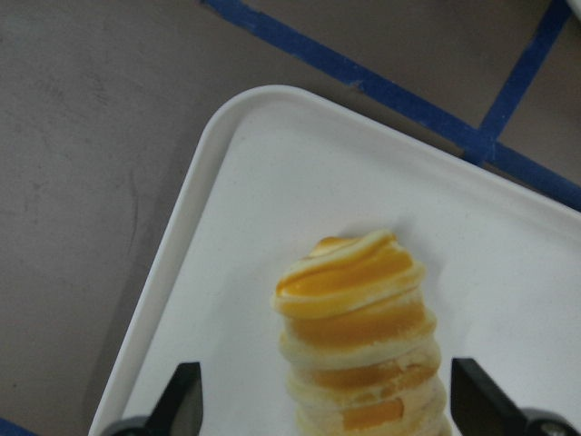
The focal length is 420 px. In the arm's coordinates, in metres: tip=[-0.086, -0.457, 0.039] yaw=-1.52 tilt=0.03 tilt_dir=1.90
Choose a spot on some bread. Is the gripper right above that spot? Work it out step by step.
Bread: pixel (359, 310)
Going straight down, the gripper lands at: (323, 366)
Gap right in the image ~ 0.014 m
Gap up in the image ~ 0.021 m
Image right, in the arm's axes = (cos(yaw), sin(yaw)) = (cos(-1.52), sin(-1.52)) = (0.051, -0.999)
Image up, in the arm's axes = (-sin(yaw), cos(yaw)) = (0.999, 0.051)
Move = gap right * image right + gap up * image up = 0.014 * (0.051, -0.999) + 0.021 * (0.999, 0.051) = (0.022, -0.013) m
Target = tip + move = (-0.086, -0.457) + (0.022, -0.013) = (-0.064, -0.470) m
Length of the move = sqrt(0.022**2 + (-0.013)**2) = 0.026 m
Lined up (within 0.02 m)? 0.026 >= 0.02, so no
